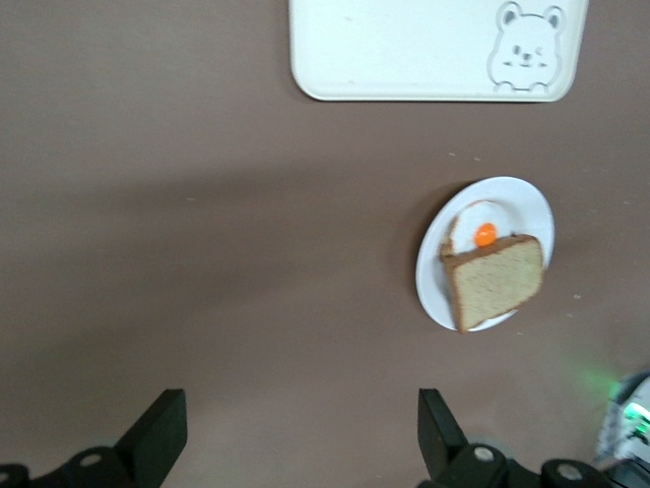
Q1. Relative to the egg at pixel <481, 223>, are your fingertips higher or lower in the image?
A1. lower

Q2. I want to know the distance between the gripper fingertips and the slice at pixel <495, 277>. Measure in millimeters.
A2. around 418 millimeters

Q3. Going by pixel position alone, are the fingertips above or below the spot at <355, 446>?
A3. above

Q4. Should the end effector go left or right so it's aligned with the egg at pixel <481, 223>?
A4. right

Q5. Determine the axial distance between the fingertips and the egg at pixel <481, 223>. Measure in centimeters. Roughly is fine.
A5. around 35 centimeters

